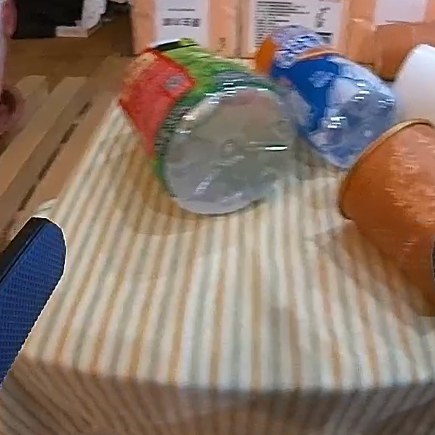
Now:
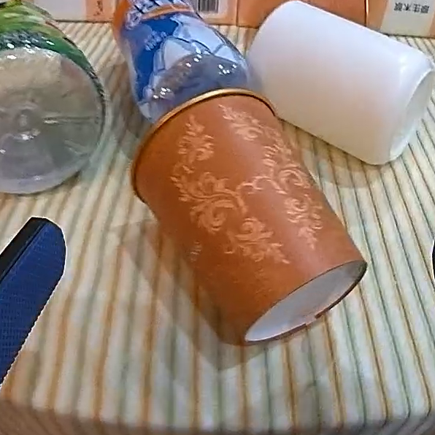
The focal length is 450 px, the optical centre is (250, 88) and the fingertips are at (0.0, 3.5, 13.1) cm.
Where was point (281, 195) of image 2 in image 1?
out of view
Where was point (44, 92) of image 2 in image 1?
[252, 124]
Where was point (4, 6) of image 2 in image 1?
[181, 46]
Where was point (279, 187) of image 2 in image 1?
out of view
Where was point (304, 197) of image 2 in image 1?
out of view
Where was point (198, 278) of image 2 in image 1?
[391, 269]
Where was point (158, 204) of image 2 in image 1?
[364, 212]
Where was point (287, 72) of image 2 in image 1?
[425, 104]
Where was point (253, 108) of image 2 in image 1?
[433, 134]
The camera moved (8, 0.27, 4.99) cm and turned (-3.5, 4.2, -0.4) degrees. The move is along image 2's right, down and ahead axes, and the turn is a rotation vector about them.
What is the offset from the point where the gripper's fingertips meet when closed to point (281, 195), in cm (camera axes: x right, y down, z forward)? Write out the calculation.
Same point in image 1: out of view, so can't triangulate
Estimated depth ≈ 15.2 cm
Right of the camera = (x − centre x) × depth ÷ focal length = (281 − 250) × 15.2 ÷ 450 = 1.0 cm
Down from the camera = (y − centre y) × depth ÷ focal length = (195 − 88) × 15.2 ÷ 450 = 3.6 cm
From the fingertips = (right, down, depth) − fingertips = (1.0, 3.6, 15.2) − (0.0, 3.5, 13.1) = (1.0, 0.1, 2.1) cm
Would the fingertips close on that exact spot? no
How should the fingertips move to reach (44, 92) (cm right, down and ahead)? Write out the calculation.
Same point in image 1: (252, 124)
Lens distortion: too large to triangulate
Estimated depth ≈ 19.4 cm
Right of the camera ≈ -9.6 cm
Down from the camera ≈ 0.2 cm
From the fingertips = (right, down, depth) − fingertips = (-9.6, 0.2, 19.4) − (0.0, 3.5, 13.1) = (-9.6, -3.3, 6.3) cm
Would the fingertips close on that exact spot? no
